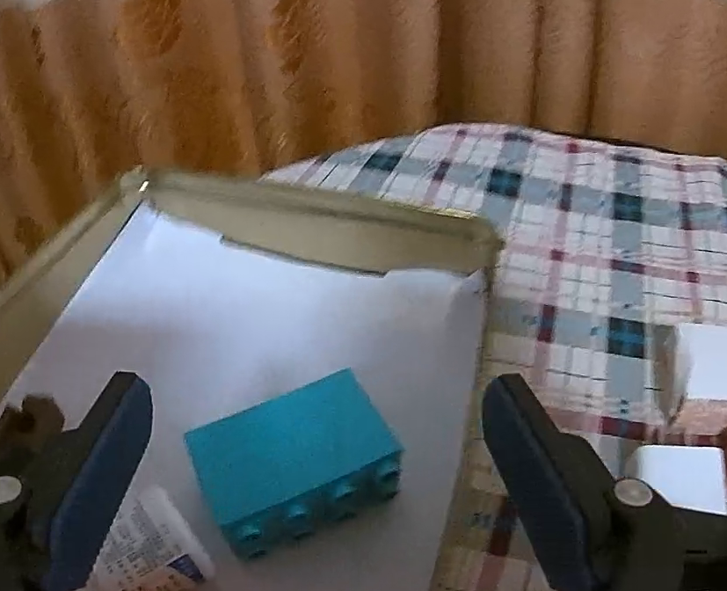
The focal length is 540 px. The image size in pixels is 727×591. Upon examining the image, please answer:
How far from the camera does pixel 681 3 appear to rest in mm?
304

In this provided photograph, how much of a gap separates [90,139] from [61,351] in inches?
20.38

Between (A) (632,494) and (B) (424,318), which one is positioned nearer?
(A) (632,494)

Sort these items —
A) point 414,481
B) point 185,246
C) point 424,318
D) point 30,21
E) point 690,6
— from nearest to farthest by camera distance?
point 414,481, point 424,318, point 185,246, point 690,6, point 30,21

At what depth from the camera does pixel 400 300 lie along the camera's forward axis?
0.255m

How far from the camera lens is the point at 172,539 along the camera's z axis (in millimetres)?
138

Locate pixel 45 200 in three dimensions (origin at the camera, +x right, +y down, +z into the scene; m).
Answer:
(-0.529, -0.150, 0.779)

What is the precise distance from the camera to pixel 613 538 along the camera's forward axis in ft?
0.234

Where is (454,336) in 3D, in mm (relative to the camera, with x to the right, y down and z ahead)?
(40, 18, 236)

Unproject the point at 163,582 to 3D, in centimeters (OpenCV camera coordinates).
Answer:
(-5.6, 8.5, 13.4)

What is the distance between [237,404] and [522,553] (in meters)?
0.126

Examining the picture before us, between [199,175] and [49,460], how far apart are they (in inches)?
8.51

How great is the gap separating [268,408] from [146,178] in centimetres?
15.7

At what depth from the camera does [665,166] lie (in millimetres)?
328

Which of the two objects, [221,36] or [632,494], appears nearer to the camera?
[632,494]

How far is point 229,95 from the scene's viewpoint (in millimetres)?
601

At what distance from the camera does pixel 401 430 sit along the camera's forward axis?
0.675 feet

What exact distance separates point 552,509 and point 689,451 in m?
0.133

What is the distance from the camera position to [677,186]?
31.2 centimetres

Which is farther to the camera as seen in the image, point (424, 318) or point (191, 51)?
point (191, 51)

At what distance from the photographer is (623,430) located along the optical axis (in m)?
0.206

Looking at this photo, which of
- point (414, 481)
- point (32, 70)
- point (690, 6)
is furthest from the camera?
point (32, 70)

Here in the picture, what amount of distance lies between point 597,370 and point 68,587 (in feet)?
0.734
